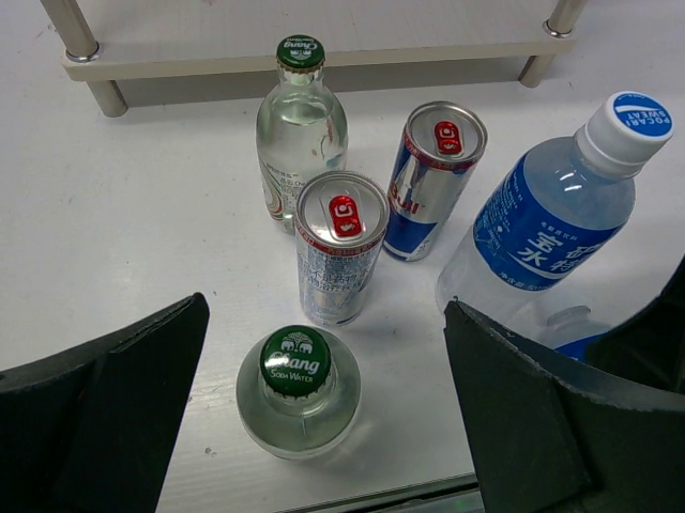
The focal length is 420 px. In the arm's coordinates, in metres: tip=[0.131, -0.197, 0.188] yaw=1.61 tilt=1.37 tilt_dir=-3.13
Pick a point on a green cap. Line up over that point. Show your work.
Green cap: pixel (295, 353)
Spot straight below the gripper: (321, 323)
Offset right in the image ≈ -0.010 m
Offset up in the image ≈ -0.013 m
Image right, in the arm's axes = (cos(yaw), sin(yaw)) = (cos(1.61), sin(1.61)) = (-0.039, 0.999)
Image up, in the arm's axes = (-sin(yaw), cos(yaw)) = (-0.999, -0.039)
Move = offset right * image right + offset up * image up = -0.010 * (-0.039, 0.999) + (-0.013) * (-0.999, -0.039) = (0.013, -0.009) m
Goal = tip + move = (0.131, -0.197) + (0.013, -0.009) = (0.144, -0.206) m
Distance to move = sqrt(0.013^2 + (-0.009)^2) = 0.016 m
Lined up already (within 0.02 m)? 0.016 < 0.02, so yes
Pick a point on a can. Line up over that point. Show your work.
Can: pixel (443, 141)
Spot straight below the gripper: (321, 323)
Offset right in the image ≈ 0.072 m
Offset up in the image ≈ 0.130 m
Image right, in the arm's axes = (cos(yaw), sin(yaw)) = (cos(1.61), sin(1.61)) = (-0.039, 0.999)
Image up, in the arm's axes = (-sin(yaw), cos(yaw)) = (-0.999, -0.039)
Move = offset right * image right + offset up * image up = 0.072 * (-0.039, 0.999) + 0.130 * (-0.999, -0.039) = (-0.133, 0.067) m
Goal = tip + move = (0.131, -0.197) + (-0.133, 0.067) = (-0.002, -0.130) m
Distance to move = sqrt((-0.133)^2 + 0.067^2) = 0.149 m
Lined up already (within 0.02 m)? 0.149 >= 0.02, so no
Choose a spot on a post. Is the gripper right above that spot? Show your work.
Post: pixel (562, 20)
Spot straight below the gripper: (321, 323)
Offset right in the image ≈ 0.232 m
Offset up in the image ≈ 0.349 m
Image right, in the arm's axes = (cos(yaw), sin(yaw)) = (cos(1.61), sin(1.61)) = (-0.039, 0.999)
Image up, in the arm's axes = (-sin(yaw), cos(yaw)) = (-0.999, -0.039)
Move = offset right * image right + offset up * image up = 0.232 * (-0.039, 0.999) + 0.349 * (-0.999, -0.039) = (-0.358, 0.218) m
Goal = tip + move = (0.131, -0.197) + (-0.358, 0.218) = (-0.227, 0.021) m
Distance to move = sqrt((-0.358)^2 + 0.218^2) = 0.419 m
Lined up (within 0.02 m)? 0.419 >= 0.02, so no
